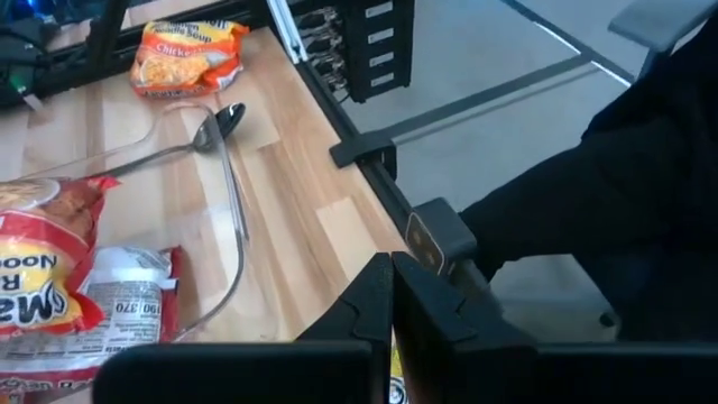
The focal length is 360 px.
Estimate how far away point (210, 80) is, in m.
0.42
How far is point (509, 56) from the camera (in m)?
1.70
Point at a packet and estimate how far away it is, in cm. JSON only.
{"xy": [187, 62], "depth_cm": 41.7}
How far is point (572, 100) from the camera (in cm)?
149.6
